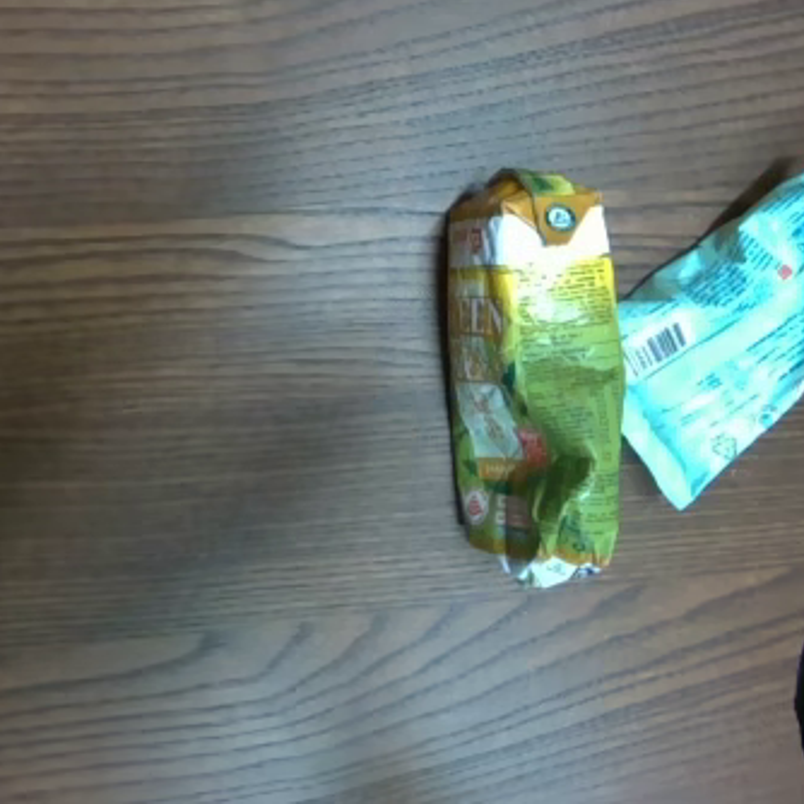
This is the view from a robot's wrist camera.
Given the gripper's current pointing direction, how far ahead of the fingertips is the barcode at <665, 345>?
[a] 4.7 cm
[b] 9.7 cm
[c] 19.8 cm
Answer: c
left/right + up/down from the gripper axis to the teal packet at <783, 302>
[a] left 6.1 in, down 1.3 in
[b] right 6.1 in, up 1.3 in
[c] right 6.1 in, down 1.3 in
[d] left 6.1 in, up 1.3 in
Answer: c
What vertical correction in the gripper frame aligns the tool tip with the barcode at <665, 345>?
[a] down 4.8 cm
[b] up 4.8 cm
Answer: a
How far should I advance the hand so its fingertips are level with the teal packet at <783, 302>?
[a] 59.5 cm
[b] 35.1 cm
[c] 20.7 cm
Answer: c
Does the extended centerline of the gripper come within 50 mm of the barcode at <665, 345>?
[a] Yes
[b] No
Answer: b
